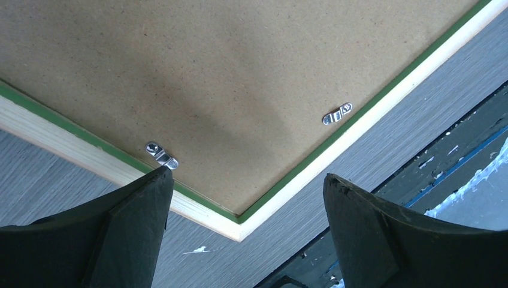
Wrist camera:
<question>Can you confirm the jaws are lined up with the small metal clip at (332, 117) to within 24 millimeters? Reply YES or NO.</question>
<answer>NO</answer>
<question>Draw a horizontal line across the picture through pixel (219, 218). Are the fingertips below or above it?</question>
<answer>In the picture, the fingertips are above pixel (219, 218).</answer>
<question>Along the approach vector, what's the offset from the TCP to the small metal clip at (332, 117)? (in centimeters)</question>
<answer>Estimated 4.5 centimeters.</answer>
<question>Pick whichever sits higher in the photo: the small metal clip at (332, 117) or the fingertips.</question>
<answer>The small metal clip at (332, 117) is higher in the photo.</answer>
